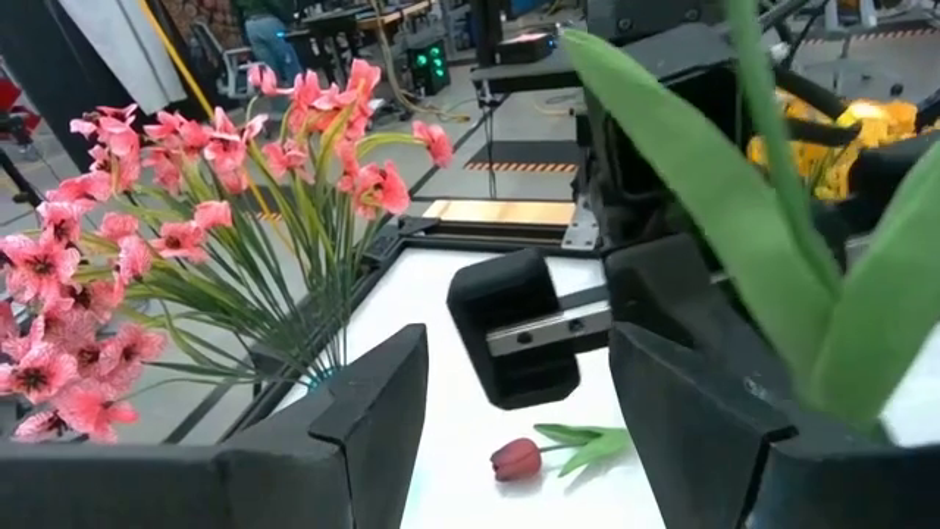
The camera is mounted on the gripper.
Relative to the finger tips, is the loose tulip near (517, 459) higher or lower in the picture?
lower
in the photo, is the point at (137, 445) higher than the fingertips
no
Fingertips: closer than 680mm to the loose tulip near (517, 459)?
yes
